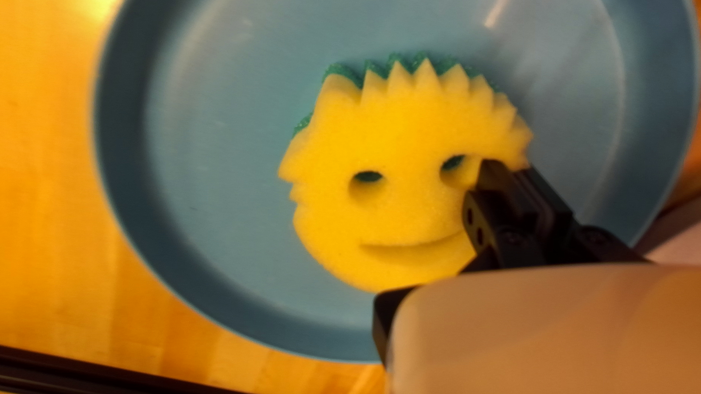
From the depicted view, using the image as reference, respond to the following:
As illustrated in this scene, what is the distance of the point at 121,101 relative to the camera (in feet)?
0.535

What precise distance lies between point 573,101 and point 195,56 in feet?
0.545

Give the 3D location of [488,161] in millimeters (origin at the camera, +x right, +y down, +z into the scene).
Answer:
(53, -13, 145)

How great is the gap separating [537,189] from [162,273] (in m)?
0.182

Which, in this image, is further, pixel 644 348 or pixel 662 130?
pixel 662 130

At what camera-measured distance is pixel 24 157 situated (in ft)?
0.627

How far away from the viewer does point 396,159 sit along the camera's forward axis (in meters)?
0.146

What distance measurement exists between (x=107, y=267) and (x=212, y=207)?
0.277 ft

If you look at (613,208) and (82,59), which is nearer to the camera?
(82,59)

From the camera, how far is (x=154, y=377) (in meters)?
0.287

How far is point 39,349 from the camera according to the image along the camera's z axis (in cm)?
27.2

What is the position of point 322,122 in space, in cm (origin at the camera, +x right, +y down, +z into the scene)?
(-0.9, -2.6, 14.0)

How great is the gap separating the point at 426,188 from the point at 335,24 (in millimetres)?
76

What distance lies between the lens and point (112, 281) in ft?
0.777

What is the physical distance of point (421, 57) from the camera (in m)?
0.160

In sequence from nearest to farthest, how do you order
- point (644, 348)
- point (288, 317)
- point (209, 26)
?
point (644, 348), point (209, 26), point (288, 317)

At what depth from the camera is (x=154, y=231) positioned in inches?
7.87

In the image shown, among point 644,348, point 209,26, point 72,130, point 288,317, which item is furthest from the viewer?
point 288,317

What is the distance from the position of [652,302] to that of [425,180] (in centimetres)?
8.8

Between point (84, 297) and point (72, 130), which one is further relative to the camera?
point (84, 297)

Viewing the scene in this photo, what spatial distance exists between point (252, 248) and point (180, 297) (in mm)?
45

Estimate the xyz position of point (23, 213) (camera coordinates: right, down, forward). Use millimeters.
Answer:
(-175, 10, 209)

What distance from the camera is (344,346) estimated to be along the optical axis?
0.243 metres
